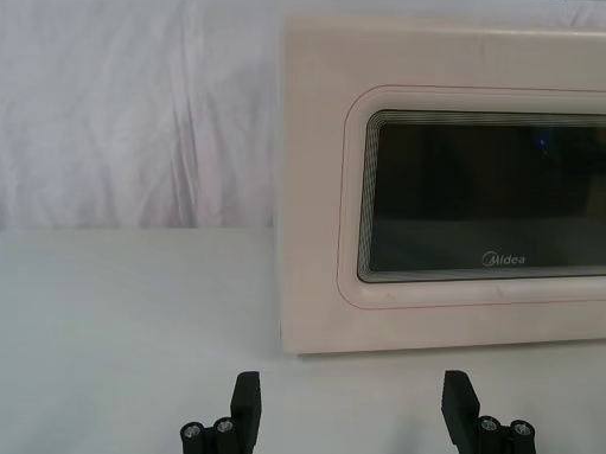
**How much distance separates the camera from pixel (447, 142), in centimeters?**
30.5 cm from the camera.

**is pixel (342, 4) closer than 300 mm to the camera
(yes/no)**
No

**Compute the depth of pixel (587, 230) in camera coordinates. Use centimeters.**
It's 34.5 cm away.

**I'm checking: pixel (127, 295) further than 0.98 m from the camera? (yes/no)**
No

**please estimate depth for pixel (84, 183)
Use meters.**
Pixel (84, 183) sits about 0.662 m away.

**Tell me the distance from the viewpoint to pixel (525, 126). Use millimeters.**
I'd say 306 mm.

